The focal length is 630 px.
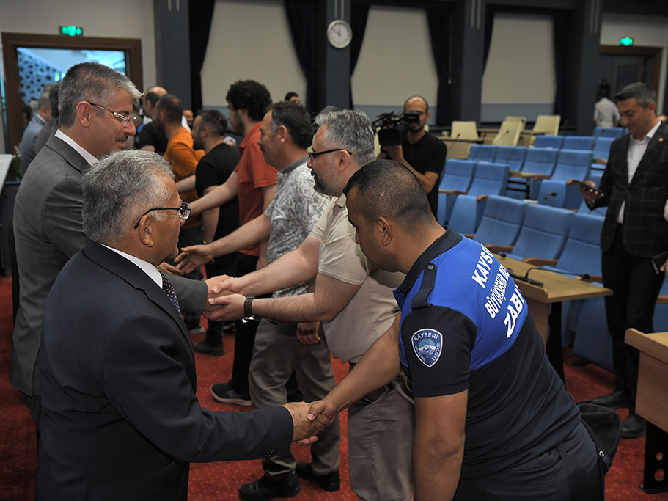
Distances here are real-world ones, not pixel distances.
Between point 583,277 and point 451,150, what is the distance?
8.18 metres

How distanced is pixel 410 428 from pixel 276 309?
1.84 feet

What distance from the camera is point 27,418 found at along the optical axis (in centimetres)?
326

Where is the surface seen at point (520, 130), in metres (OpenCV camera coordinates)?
(3.41, -2.19, 11.51)

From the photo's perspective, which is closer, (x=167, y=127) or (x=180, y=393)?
(x=180, y=393)

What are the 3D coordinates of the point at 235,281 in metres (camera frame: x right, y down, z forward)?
(-0.35, 0.11, 2.27)

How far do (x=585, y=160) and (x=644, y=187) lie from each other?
4.68 m

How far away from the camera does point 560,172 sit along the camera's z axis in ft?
25.2

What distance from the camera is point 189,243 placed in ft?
13.6

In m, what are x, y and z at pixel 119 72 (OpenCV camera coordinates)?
(-0.70, -0.58, 2.07)

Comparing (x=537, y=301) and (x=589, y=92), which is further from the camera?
(x=589, y=92)

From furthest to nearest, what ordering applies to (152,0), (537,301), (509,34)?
(509,34) > (152,0) > (537,301)

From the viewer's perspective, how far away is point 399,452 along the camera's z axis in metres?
1.92

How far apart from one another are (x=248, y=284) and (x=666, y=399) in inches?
63.5

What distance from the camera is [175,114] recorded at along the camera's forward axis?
13.7 feet

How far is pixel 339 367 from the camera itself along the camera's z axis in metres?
3.81

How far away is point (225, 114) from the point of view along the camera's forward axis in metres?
11.5

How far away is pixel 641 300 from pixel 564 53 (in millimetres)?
12018

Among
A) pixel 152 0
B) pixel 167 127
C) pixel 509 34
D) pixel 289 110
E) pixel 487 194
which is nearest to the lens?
pixel 289 110

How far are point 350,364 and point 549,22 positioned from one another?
1350 cm

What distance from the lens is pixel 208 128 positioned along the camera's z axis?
389 centimetres

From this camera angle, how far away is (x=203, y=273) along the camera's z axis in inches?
211

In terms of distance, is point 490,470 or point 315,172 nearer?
point 490,470
